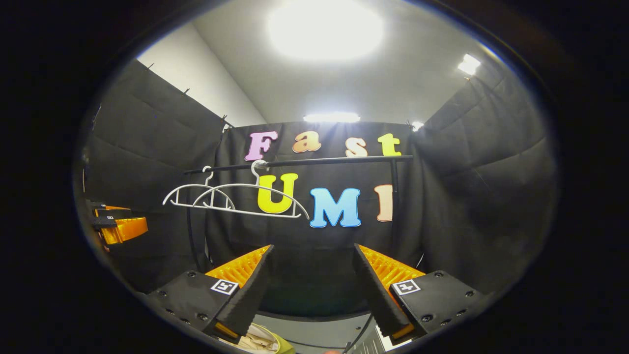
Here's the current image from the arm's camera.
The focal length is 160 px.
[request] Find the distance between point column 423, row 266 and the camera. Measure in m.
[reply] 0.830 meters
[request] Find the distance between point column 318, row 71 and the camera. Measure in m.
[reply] 1.654 meters
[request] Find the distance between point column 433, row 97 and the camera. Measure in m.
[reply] 1.655 meters
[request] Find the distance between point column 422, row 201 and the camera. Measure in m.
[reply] 0.977 meters
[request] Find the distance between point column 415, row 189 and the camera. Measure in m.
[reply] 1.007 meters
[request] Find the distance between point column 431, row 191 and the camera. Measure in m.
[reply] 0.944 meters
